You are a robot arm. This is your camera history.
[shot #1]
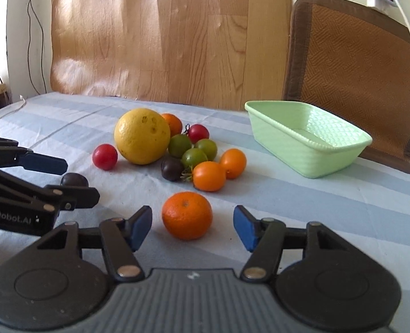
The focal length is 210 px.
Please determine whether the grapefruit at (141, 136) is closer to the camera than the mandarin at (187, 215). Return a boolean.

False

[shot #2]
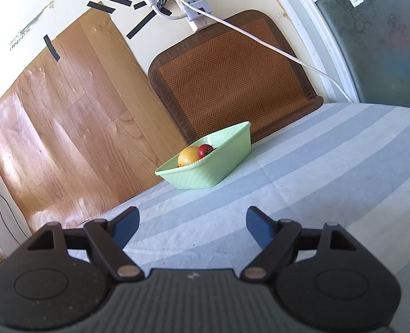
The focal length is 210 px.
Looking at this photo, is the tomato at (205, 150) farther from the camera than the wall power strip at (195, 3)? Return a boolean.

False

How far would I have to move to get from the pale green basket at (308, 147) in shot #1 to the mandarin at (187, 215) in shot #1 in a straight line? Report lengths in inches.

Best guess: 6.1 in.

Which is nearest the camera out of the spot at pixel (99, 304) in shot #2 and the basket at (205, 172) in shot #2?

The closer one is the spot at pixel (99, 304) in shot #2.

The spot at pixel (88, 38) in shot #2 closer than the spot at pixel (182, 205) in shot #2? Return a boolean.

False

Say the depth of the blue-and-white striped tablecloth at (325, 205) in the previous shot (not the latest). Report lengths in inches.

The depth is 7.9 in.

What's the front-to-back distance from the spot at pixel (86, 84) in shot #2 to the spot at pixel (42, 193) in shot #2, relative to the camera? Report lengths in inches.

I'd say 4.1 in.

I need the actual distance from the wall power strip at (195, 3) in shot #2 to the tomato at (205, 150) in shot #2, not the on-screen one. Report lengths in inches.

14.4 in

